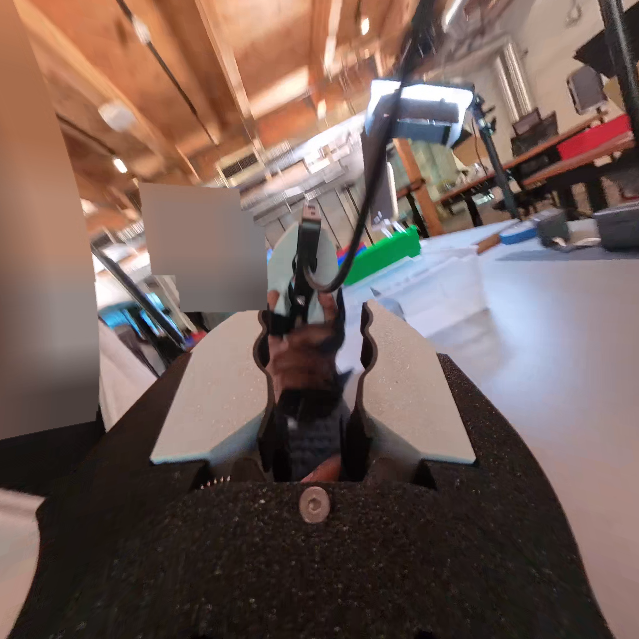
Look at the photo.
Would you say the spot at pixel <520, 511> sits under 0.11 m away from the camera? yes
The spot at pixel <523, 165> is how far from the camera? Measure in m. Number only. 2.04
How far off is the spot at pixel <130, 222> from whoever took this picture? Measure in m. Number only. 4.70
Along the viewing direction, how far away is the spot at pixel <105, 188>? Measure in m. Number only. 4.24
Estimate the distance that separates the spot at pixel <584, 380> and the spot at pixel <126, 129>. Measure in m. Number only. 4.21
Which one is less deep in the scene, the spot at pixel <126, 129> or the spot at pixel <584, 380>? spot at pixel <584, 380>
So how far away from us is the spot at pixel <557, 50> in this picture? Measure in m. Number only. 3.80
